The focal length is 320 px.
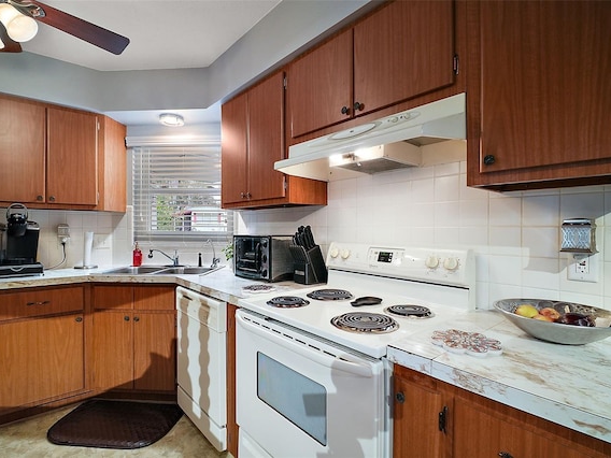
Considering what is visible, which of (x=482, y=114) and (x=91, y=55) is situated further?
(x=91, y=55)

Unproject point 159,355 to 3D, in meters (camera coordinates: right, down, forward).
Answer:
(-1.04, 0.90, 2.25)

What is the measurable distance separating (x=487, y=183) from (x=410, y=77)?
1.73 ft

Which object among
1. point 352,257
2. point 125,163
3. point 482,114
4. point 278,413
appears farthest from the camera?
point 125,163

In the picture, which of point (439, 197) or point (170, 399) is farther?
point (170, 399)

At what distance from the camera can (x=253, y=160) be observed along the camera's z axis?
208 centimetres

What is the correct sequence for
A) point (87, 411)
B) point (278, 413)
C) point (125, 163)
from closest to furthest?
point (278, 413) → point (87, 411) → point (125, 163)

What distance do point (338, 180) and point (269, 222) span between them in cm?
77

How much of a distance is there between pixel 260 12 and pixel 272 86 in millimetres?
420

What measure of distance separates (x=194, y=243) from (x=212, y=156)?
81cm

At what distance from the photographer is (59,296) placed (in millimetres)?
2173

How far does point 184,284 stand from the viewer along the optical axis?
2.09 metres

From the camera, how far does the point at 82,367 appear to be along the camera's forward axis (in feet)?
7.39

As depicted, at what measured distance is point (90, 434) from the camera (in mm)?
1927

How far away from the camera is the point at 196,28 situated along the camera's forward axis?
2.00 meters

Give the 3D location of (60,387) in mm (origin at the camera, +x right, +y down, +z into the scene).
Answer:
(-1696, 1099, 2179)

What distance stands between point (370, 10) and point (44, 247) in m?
2.94

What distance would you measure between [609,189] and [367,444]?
1131 mm

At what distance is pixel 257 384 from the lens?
1.38m

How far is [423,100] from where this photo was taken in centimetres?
123

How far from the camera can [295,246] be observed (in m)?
1.93

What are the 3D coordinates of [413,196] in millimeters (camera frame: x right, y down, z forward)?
(541, -165, 1590)
